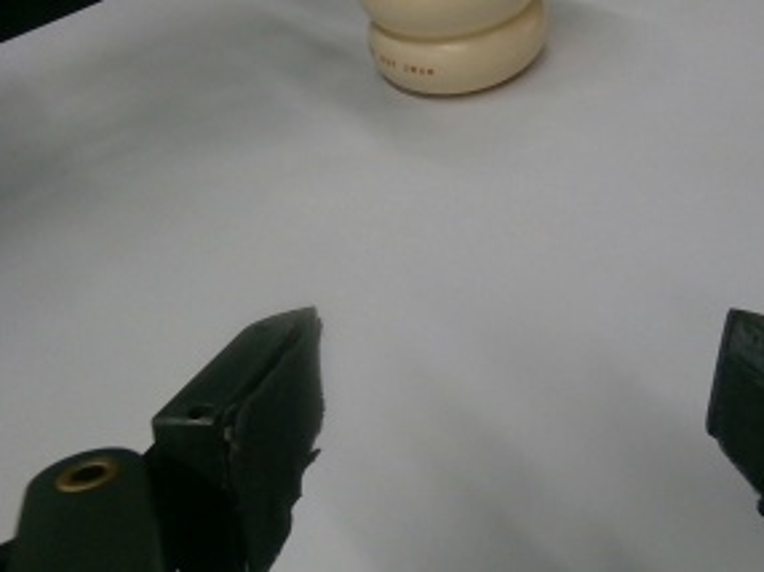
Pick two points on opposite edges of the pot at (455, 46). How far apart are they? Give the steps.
Physical size: about 9.3 cm
Edge pixels: (369, 48), (540, 48)
Size in pixels = 540 - 369 = 171 px
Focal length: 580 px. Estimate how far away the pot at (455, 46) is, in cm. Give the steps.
Depth = focal length * physical size / size in pixels = 580 * 9.3 / 171 = 31.5 cm
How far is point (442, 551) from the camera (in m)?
0.173
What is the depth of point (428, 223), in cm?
26.2
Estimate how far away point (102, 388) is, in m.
0.230
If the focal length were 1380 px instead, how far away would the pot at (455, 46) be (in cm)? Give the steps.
Depth = focal length * physical size / size in pixels = 1380 * 9.3 / 171 = 75.1 cm
